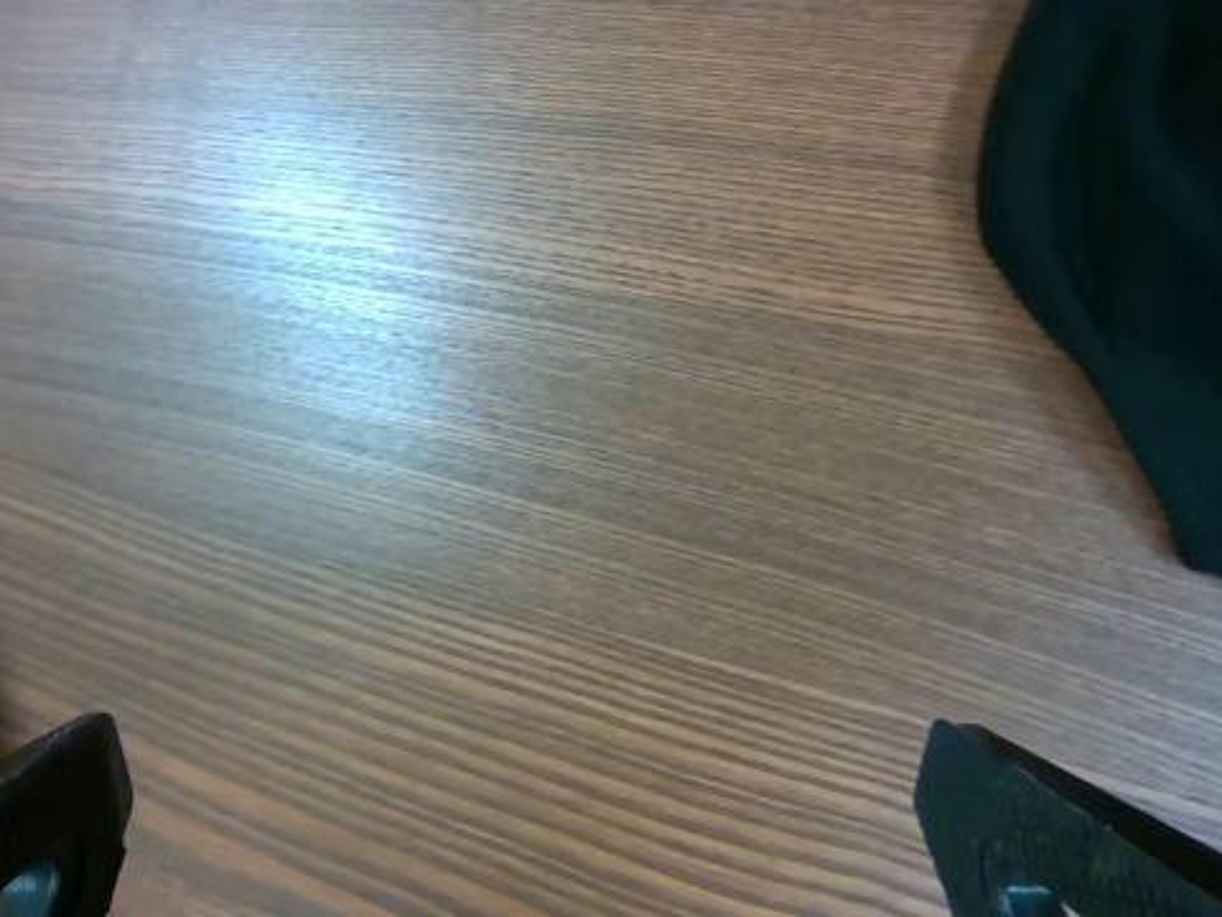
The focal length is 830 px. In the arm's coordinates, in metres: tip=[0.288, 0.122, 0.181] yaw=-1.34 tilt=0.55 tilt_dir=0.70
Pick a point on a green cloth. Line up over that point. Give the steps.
Green cloth: pixel (1174, 126)
Where the gripper would land: (696, 590)
Offset right in the image ≈ 0.126 m
Offset up in the image ≈ 0.125 m
Image right, in the arm's axes = (cos(yaw), sin(yaw)) = (cos(-1.34), sin(-1.34)) = (0.229, -0.973)
Image up, in the arm's axes = (-sin(yaw), cos(yaw)) = (0.973, 0.229)
Move = offset right × image right + offset up × image up = 0.126 × (0.229, -0.973) + 0.125 × (0.973, 0.229) = (0.150, -0.094) m
Target = tip + move = (0.288, 0.122) + (0.150, -0.094) = (0.438, 0.028) m
Distance to move = √(0.150² + (-0.094)²) = 0.177 m
Lined up before moving (within 0.02 m)? 0.177 ≥ 0.02, so no
